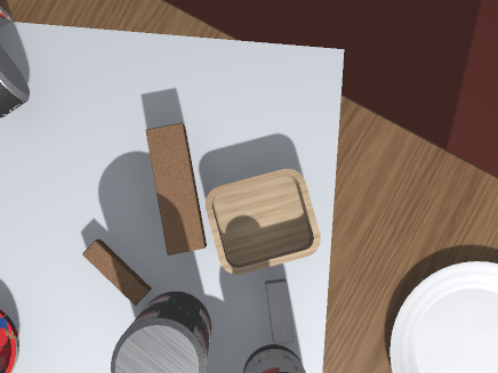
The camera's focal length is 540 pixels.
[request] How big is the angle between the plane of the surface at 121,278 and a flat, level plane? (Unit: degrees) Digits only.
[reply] 0
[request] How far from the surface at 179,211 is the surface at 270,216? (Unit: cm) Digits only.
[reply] 8.5
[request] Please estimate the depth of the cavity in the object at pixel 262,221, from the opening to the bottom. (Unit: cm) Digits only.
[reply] 2.6
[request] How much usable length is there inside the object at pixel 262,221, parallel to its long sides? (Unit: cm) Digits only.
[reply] 7.9
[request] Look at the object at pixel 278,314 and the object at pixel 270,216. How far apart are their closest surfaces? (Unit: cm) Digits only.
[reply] 1.5
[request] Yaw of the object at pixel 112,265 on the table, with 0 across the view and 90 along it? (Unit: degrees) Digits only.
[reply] 43
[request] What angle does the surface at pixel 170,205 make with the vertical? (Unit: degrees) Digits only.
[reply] 90
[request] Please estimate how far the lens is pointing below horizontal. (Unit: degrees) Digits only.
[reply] 88
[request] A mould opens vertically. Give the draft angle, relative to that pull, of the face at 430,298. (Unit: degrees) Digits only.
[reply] 68
